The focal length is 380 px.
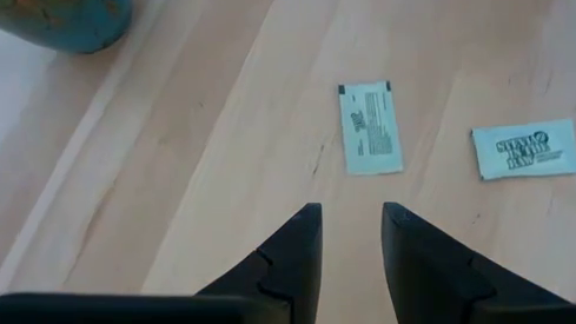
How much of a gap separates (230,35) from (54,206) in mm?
167

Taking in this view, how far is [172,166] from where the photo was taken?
256 mm

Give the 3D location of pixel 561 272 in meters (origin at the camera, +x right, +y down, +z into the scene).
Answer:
(0.155, 0.063, 0.209)

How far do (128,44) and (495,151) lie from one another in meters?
0.268

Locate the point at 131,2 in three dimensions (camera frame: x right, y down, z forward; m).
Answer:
(-0.117, -0.119, 0.287)

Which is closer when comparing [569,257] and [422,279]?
[422,279]

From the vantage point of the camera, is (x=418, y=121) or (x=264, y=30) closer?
(x=418, y=121)

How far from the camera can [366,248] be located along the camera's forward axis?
0.744ft

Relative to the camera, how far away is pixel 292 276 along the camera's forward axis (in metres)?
0.065

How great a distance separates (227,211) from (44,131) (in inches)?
5.84

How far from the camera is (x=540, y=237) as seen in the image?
0.216 metres

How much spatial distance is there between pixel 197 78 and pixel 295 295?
23.6 cm

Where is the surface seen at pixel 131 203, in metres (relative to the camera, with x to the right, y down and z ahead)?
(-0.102, 0.027, 0.252)

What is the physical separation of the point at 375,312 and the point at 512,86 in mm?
170

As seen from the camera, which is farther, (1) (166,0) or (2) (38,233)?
(1) (166,0)

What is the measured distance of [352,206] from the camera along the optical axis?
23.4cm

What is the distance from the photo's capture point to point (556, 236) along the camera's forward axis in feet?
0.704

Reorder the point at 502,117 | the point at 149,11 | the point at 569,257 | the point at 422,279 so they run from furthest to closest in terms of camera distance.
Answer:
1. the point at 149,11
2. the point at 502,117
3. the point at 569,257
4. the point at 422,279

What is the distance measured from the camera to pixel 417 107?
24.7cm

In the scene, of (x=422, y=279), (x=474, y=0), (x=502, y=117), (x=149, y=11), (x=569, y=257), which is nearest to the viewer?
(x=422, y=279)

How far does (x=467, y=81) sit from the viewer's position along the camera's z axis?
0.247 m

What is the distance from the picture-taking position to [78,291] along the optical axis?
240 millimetres

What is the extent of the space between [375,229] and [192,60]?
0.173 metres
